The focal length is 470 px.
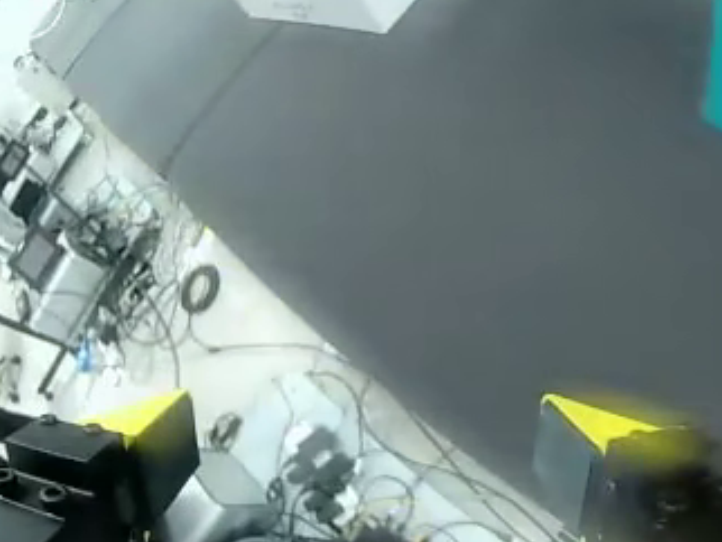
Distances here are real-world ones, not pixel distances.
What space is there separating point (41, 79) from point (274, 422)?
3682mm

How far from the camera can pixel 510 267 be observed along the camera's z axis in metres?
0.40

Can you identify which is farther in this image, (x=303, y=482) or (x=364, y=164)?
(x=303, y=482)

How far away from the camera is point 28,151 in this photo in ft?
8.53

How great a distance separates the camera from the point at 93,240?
2.05 m

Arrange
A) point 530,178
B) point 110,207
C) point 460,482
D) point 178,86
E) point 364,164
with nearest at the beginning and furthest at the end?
point 530,178
point 364,164
point 178,86
point 460,482
point 110,207

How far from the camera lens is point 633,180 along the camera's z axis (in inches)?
14.43

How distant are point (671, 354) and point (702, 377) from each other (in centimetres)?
3.3

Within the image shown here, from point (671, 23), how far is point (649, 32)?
3.4 cm

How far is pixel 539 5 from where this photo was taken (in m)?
0.49

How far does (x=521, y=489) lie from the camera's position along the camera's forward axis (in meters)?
0.33

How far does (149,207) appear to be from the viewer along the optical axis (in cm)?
205.0

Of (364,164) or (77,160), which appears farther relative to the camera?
(77,160)

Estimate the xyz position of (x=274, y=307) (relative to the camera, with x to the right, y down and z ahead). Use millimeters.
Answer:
(-280, 121, 1522)

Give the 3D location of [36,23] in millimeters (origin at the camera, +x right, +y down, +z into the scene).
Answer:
(-2967, -2154, 3102)

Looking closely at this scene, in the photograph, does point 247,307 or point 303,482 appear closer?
point 303,482

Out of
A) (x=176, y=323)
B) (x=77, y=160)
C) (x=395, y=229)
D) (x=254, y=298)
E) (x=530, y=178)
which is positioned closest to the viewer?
(x=530, y=178)

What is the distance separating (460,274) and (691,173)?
9.26 inches

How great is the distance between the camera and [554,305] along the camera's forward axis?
1.205 ft

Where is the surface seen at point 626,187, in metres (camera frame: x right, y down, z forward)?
(0.235, -0.071, 0.368)

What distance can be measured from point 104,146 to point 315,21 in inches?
104.83

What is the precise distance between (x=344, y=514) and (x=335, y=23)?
101.3cm

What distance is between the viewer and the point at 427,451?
3.417ft
